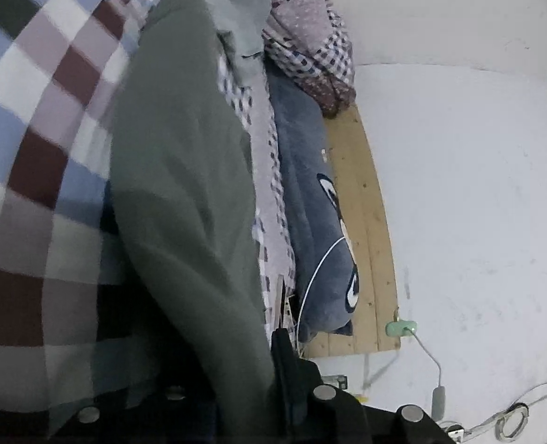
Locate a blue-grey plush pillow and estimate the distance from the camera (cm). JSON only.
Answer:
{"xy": [313, 219], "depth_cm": 84.8}

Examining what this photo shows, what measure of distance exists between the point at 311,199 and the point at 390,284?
0.503 m

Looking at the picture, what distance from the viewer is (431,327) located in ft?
3.368

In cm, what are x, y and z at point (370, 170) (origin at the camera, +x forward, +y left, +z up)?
(122.2, -43.2, 23.7)

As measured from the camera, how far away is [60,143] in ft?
0.298

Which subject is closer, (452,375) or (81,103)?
(81,103)

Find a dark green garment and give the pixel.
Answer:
(178,163)

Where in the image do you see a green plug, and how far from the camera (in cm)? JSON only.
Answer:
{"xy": [401, 327], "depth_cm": 97.8}

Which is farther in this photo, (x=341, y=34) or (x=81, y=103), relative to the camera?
(x=341, y=34)

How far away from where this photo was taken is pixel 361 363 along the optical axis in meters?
1.040

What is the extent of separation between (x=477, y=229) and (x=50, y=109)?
1.456 metres

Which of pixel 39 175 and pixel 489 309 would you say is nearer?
pixel 39 175

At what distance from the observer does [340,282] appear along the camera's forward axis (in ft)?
2.584

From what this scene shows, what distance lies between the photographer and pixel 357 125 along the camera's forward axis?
50.87 inches

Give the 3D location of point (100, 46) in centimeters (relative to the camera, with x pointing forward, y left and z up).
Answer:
(11.1, 8.5, 9.7)

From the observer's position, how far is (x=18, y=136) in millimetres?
69

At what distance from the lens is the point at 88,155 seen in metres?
0.107

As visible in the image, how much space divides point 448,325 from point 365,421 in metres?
1.253

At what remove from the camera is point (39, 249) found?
0.078 metres

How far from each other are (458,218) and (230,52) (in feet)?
3.910
